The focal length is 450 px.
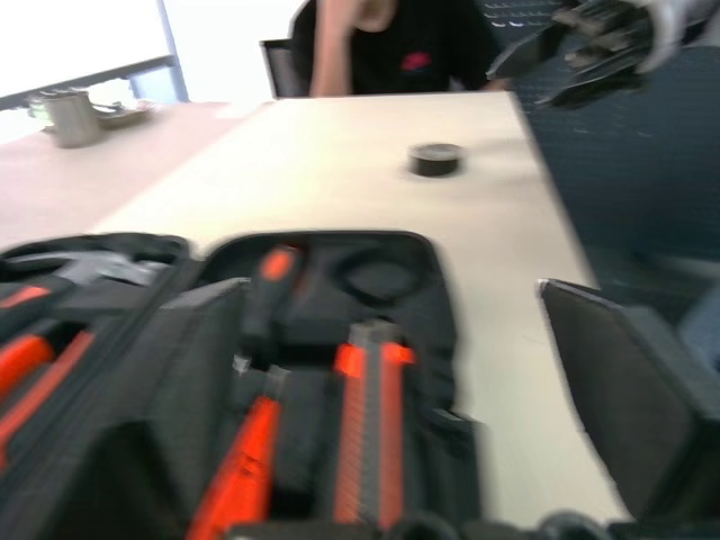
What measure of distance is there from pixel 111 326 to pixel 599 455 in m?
0.20

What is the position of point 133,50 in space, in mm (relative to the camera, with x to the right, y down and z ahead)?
(-578, -582, 1143)

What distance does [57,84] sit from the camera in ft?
3.08

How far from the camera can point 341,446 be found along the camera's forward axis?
0.15 m

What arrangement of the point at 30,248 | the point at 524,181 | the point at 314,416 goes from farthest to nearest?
the point at 524,181 → the point at 30,248 → the point at 314,416

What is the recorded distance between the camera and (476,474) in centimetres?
13.7

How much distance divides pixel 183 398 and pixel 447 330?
0.467 feet

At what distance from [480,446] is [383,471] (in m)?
0.03

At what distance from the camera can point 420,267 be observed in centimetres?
24.8

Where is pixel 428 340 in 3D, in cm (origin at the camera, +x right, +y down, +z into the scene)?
(3.1, 2.9, 19.2)

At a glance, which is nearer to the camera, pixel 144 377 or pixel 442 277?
pixel 144 377

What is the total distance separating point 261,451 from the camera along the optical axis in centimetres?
15.2

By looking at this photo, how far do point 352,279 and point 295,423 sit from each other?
0.10 meters

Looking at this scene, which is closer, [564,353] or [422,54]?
[564,353]

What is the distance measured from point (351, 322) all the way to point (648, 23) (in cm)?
28.4

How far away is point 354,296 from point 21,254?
0.22 metres

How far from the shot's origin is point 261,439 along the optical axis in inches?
6.16

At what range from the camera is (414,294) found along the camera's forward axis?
9.01 inches

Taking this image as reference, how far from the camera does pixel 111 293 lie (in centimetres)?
23.7

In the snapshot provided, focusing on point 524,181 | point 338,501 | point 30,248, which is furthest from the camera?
point 524,181

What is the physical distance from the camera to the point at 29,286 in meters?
0.24

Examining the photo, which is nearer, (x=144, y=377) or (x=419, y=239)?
(x=144, y=377)

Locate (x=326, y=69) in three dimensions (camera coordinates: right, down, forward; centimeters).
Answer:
(-5.7, -39.7, 85.8)
